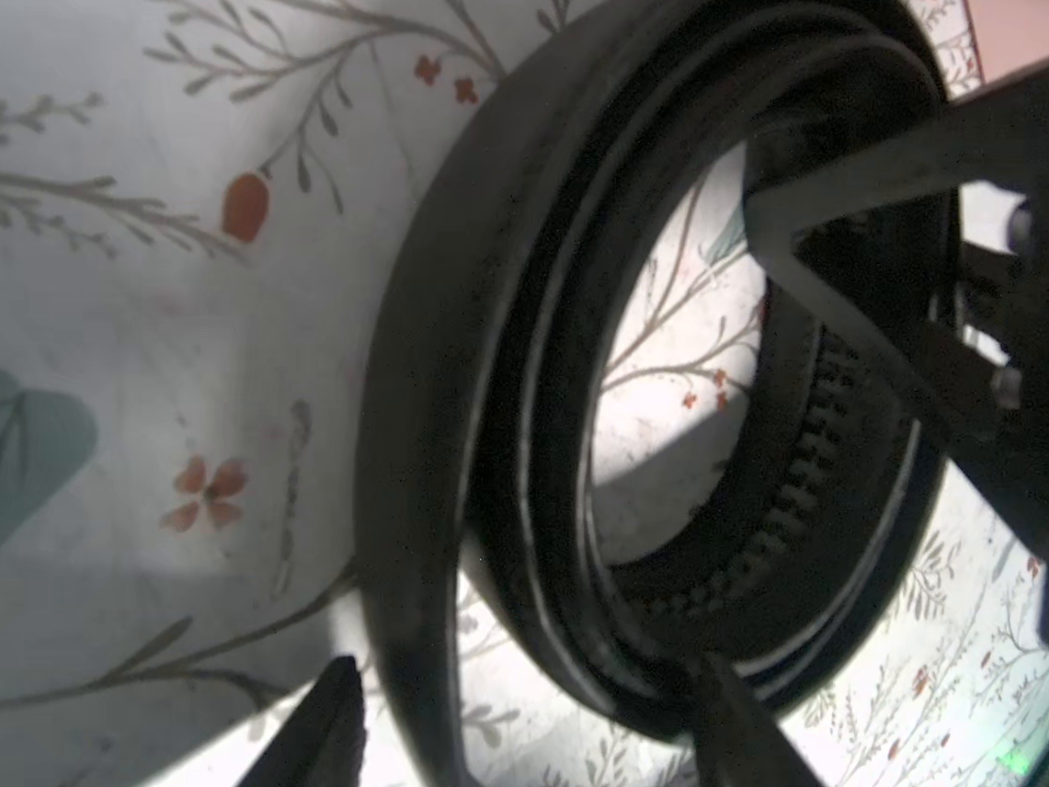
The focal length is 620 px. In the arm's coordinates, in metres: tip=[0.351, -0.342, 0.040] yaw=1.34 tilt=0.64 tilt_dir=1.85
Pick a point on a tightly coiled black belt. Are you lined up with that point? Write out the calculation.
Tightly coiled black belt: at (766, 47)
Going straight down, the gripper lands at: (459, 612)
Offset right in the picture ≈ 0.035 m
Offset up in the picture ≈ 0.088 m
Picture right, in the arm's axes = (cos(yaw), sin(yaw)) = (cos(1.34), sin(1.34)) = (0.229, 0.973)
Picture up, in the arm's axes = (-sin(yaw), cos(yaw)) = (-0.973, 0.229)
Move = offset right · picture right + offset up · picture up = 0.035 · (0.229, 0.973) + 0.088 · (-0.973, 0.229) = (-0.078, 0.054) m
Target = tip + move = (0.351, -0.342) + (-0.078, 0.054) = (0.273, -0.288) m
Distance to move = √((-0.078)² + 0.054²) = 0.095 m
Lined up (within 0.02 m)? 0.095 ≥ 0.02, so no
